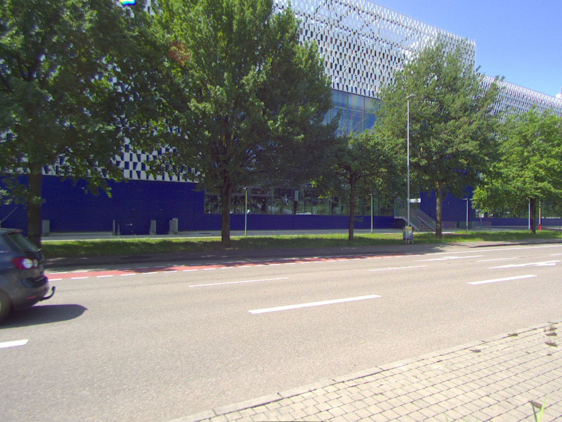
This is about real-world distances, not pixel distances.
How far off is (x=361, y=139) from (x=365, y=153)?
3.45 ft

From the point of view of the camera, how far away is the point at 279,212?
130 ft

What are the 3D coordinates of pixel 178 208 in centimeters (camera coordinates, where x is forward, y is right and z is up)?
(3473, -1012, 29)

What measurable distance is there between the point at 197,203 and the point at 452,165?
81.6 feet

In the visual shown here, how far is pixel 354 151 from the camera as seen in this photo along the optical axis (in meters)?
23.4

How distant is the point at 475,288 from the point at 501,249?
13.8 meters

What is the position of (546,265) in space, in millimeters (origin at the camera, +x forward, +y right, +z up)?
(11629, 9142, -1812)

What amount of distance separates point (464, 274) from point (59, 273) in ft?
32.3

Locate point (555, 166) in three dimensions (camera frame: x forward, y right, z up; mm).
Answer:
(33714, 27466, 4293)

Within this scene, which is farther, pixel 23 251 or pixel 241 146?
pixel 241 146

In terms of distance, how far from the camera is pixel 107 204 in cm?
3190

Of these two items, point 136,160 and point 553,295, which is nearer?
point 553,295

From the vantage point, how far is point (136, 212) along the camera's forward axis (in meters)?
33.0

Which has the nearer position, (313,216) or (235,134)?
(235,134)

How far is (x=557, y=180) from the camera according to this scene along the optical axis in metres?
35.2

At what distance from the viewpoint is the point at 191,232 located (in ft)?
99.2

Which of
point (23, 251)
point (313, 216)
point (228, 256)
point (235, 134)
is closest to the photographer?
point (23, 251)

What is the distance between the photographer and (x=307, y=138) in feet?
66.5

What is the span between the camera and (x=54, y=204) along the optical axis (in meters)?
30.1

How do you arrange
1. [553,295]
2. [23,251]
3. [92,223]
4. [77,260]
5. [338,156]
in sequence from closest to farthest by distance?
1. [23,251]
2. [77,260]
3. [553,295]
4. [338,156]
5. [92,223]

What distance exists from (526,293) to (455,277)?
231cm

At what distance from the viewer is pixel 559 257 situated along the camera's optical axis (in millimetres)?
14320

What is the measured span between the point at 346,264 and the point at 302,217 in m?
28.3
